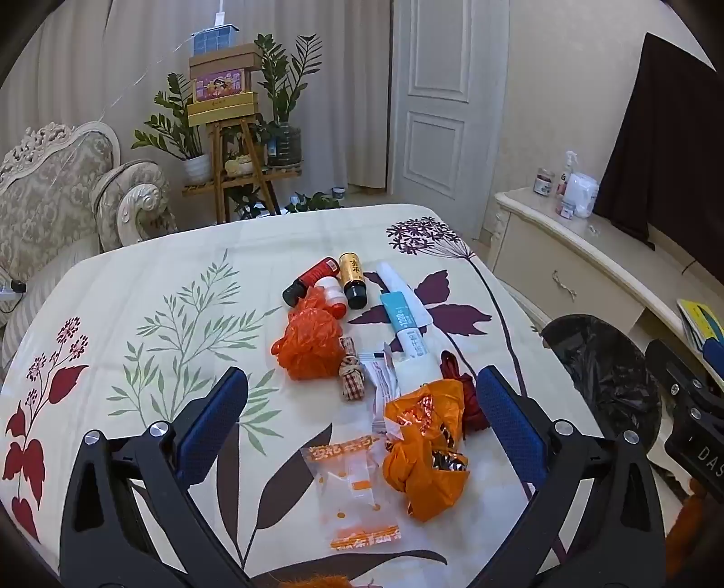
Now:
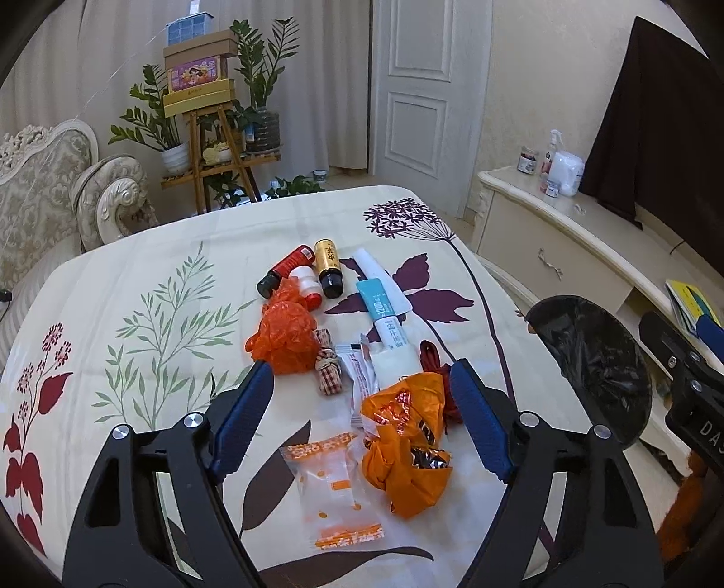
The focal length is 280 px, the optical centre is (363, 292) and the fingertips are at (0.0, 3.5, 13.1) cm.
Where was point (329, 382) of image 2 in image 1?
[352, 388]
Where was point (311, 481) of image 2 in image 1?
[332, 482]
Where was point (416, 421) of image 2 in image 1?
[438, 425]
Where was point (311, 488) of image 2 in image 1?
[331, 488]
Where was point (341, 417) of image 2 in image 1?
[363, 421]
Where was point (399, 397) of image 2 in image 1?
[421, 402]
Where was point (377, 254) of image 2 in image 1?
[399, 269]
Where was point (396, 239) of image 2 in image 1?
[417, 256]
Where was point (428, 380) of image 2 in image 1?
[450, 387]
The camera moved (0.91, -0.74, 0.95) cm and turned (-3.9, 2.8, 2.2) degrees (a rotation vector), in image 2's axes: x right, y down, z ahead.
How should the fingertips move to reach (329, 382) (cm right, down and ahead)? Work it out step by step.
Same point in image 1: (352, 388)
Lens distortion: small
With the camera's turn undone = (352, 388) rotated by (3.9, -2.8, -2.2) degrees = (342, 368)
Disparity in y = 368 - 382 = -14 px
Pixels from centre = 368 - 292 = 76 px
Depth = (focal length * move down - pixels from centre * move ahead) / disparity = (280 * (-0.74) - 76 * 0.95) / (-14) = (-207.2 - 72.2) / (-14) = -279.4 / (-14) = 20.0 cm
Right of the camera ~ -2.5 cm
Down from the camera ~ 6.7 cm
From the fingertips = (right, down, depth) - fingertips = (-2.5, 6.7, 20.0) - (0.0, 3.5, 13.1) = (-2.5, 3.2, 6.9) cm
Would closing now pinch that exact spot? no
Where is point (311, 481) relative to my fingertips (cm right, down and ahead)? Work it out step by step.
Same point in image 1: (332, 482)
Lens distortion: too large to triangulate
Depth ~ 13.6 cm
Right of the camera ~ -3.1 cm
Down from the camera ~ 11.3 cm
From the fingertips = (right, down, depth) - fingertips = (-3.1, 11.3, 13.6) - (0.0, 3.5, 13.1) = (-3.1, 7.8, 0.5) cm
Would closing now pinch that exact spot? no
